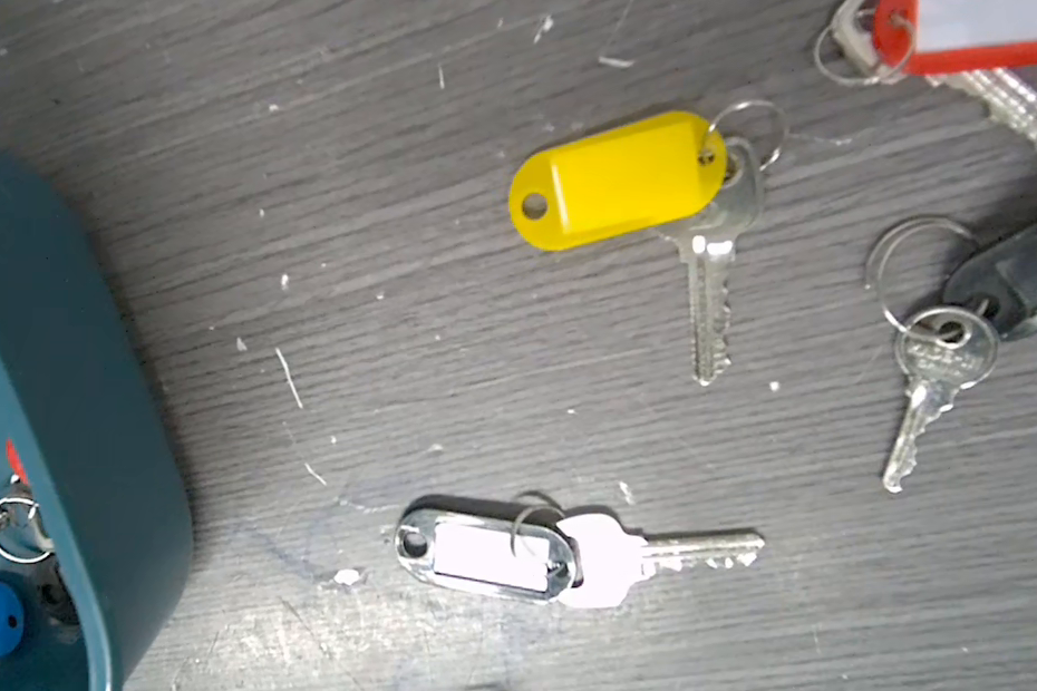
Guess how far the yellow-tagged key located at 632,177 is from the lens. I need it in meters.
0.173 m
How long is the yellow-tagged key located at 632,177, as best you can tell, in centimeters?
5.0 cm
